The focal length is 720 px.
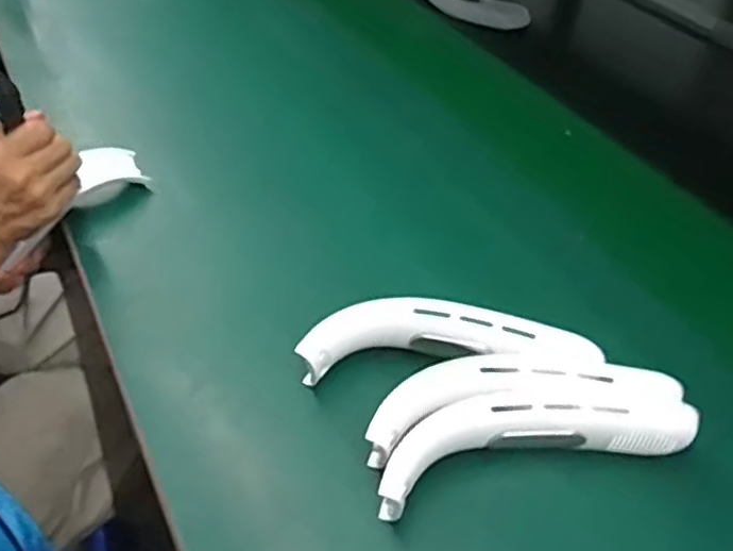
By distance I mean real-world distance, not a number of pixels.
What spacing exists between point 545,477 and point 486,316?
0.109 metres

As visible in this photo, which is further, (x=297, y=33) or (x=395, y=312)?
(x=297, y=33)

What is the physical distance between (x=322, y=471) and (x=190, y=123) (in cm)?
48.4

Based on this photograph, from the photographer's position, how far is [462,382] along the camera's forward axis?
1.479 feet

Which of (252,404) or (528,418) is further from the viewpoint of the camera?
(252,404)

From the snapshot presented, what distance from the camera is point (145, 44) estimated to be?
0.929 m

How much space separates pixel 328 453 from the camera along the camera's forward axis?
0.469m

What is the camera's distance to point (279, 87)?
2.920ft

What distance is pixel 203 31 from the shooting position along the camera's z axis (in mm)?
971

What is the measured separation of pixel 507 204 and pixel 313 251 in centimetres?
32.5

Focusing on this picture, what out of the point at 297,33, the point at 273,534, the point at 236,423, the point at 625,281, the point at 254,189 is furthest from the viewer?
the point at 297,33

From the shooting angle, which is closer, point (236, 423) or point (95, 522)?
point (236, 423)

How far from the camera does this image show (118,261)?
603mm

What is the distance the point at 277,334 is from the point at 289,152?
0.297m

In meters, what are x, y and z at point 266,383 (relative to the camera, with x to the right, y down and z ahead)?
(-0.072, 0.077, 0.513)

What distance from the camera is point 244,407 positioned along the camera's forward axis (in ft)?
1.630

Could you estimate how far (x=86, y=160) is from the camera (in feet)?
2.072

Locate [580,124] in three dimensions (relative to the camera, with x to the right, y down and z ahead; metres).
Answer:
(0.269, -0.189, 0.894)

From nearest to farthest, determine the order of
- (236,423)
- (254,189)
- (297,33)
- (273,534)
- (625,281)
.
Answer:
(273,534), (236,423), (254,189), (625,281), (297,33)

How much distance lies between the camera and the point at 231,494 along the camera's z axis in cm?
45.0

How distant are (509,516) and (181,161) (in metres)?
0.477

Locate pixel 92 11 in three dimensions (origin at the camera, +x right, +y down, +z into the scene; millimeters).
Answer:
(-383, -370, 988)

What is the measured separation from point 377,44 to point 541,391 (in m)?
0.707
